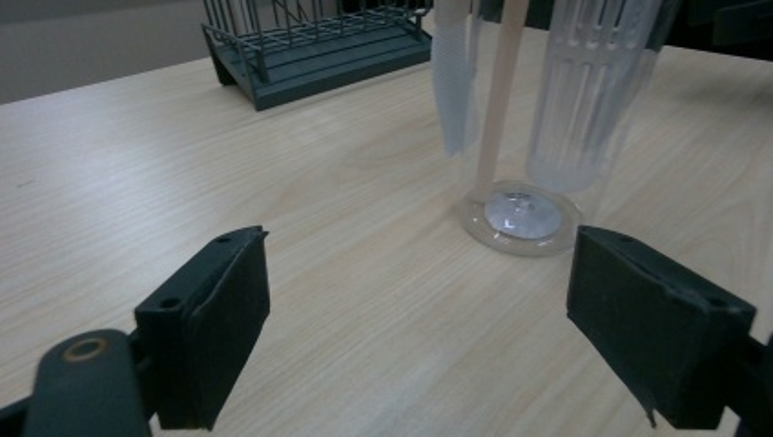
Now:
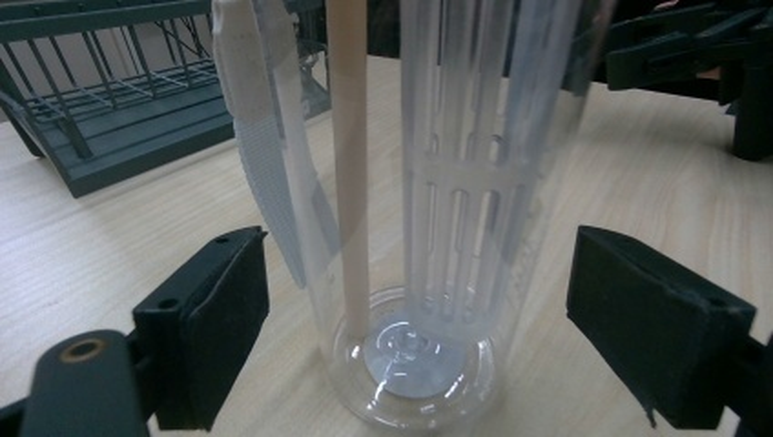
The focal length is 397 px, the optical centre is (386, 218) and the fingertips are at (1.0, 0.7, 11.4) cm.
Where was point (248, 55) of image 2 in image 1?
out of view
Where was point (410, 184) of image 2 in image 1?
[551, 65]
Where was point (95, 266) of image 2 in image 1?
[275, 155]
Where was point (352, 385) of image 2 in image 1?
[477, 227]
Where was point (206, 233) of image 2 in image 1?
[358, 139]
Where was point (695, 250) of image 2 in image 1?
[768, 190]
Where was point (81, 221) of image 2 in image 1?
[263, 126]
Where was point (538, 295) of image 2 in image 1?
[620, 197]
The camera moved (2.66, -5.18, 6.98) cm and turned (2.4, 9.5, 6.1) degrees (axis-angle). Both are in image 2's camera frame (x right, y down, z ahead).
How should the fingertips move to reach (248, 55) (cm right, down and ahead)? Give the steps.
Match in image 1: out of view, so can't triangulate
Depth by eye: about 9.7 cm
Right of the camera = (x - centre x) * depth / focal length = (248 - 386) * 9.7 / 397 = -3.4 cm
Down from the camera = (y - centre y) * depth / focal length = (55 - 218) * 9.7 / 397 = -4.0 cm
From the fingertips = (right, down, depth) - fingertips = (-3.4, -4.0, 9.7) - (1.0, 0.7, 11.4) = (-4.4, -4.7, -1.7) cm
Between the fingers? no
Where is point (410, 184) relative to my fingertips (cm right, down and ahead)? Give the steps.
Match in image 1: (551, 65)
Lens distortion: small
Without the rotation = (551, 65) rotated by (-2.4, -9.5, -6.1) degrees = (462, 79)
Shift in y = 79 - 184 = -105 px
Pixels from centre = 79 - 218 = -139 px
Depth = (focal length * move down - pixels from centre * move ahead) / shift = (397 * (-5.18) - (-139) * 6.98) / (-105) = (-2056.46 - (-970.22)) / (-105) = -1086.24 / (-105) = 10.3 cm
Right of the camera = (x - centre x) * depth / focal length = (410 - 386) * 10.3 / 397 = 0.6 cm
Down from the camera = (y - centre y) * depth / focal length = (184 - 218) * 10.3 / 397 = -0.9 cm
From the fingertips = (right, down, depth) - fingertips = (0.6, -0.9, 10.3) - (1.0, 0.7, 11.4) = (-0.4, -1.6, -1.1) cm
Between the fingers? no
